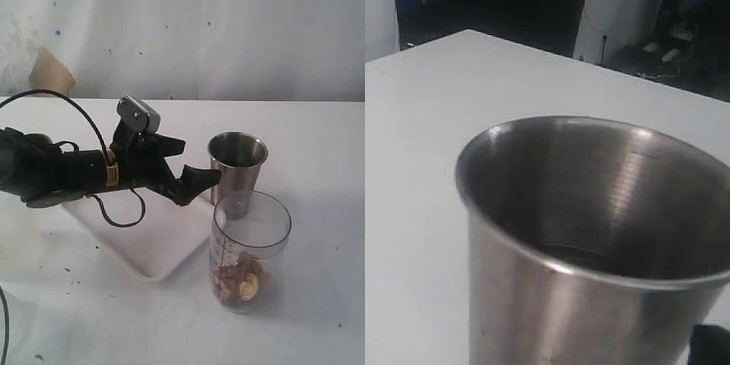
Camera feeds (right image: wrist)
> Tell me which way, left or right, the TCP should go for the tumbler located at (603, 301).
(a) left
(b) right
(b)
